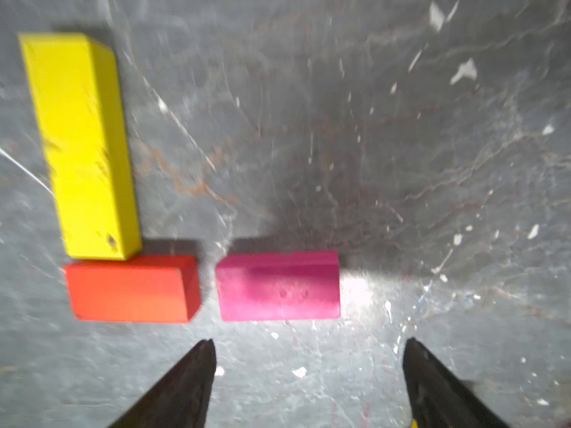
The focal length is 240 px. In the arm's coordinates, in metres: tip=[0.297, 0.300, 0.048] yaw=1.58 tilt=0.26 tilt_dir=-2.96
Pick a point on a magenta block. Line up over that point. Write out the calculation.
Magenta block: pixel (272, 287)
Spot straight below the gripper: (318, 318)
Error right in the picture: about -0.022 m
Error up in the picture: about 0.014 m
Picture right, in the arm's axes = (cos(yaw), sin(yaw)) = (cos(1.58), sin(1.58)) = (-0.009, 1.000)
Picture up, in the arm's axes = (-sin(yaw), cos(yaw)) = (-1.000, -0.009)
Move = error right * picture right + error up * picture up = -0.022 * (-0.009, 1.000) + 0.014 * (-1.000, -0.009) = (-0.014, -0.022) m
Target = tip + move = (0.297, 0.300) + (-0.014, -0.022) = (0.283, 0.278) m
Length of the move = sqrt((-0.014)^2 + (-0.022)^2) = 0.026 m
Lined up before moving (within 0.02 m)? 0.026 >= 0.02, so no
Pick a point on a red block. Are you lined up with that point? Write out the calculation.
Red block: pixel (145, 289)
Spot straight below the gripper: (318, 318)
Error right in the picture: about -0.083 m
Error up in the picture: about 0.013 m
Picture right, in the arm's axes = (cos(yaw), sin(yaw)) = (cos(1.58), sin(1.58)) = (-0.009, 1.000)
Picture up, in the arm's axes = (-sin(yaw), cos(yaw)) = (-1.000, -0.009)
Move = error right * picture right + error up * picture up = -0.083 * (-0.009, 1.000) + 0.013 * (-1.000, -0.009) = (-0.012, -0.083) m
Target = tip + move = (0.297, 0.300) + (-0.012, -0.083) = (0.285, 0.217) m
Length of the move = sqrt((-0.012)^2 + (-0.083)^2) = 0.084 m
Lined up (within 0.02 m)? 0.084 >= 0.02, so no
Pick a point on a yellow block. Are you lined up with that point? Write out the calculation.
Yellow block: pixel (69, 64)
Spot straight below the gripper: (318, 318)
Error right in the picture: about -0.098 m
Error up in the picture: about 0.103 m
Picture right, in the arm's axes = (cos(yaw), sin(yaw)) = (cos(1.58), sin(1.58)) = (-0.009, 1.000)
Picture up, in the arm's axes = (-sin(yaw), cos(yaw)) = (-1.000, -0.009)
Move = error right * picture right + error up * picture up = -0.098 * (-0.009, 1.000) + 0.103 * (-1.000, -0.009) = (-0.102, -0.099) m
Target = tip + move = (0.297, 0.300) + (-0.102, -0.099) = (0.195, 0.201) m
Length of the move = sqrt((-0.102)^2 + (-0.099)^2) = 0.142 m
Lined up (within 0.02 m)? 0.142 >= 0.02, so no
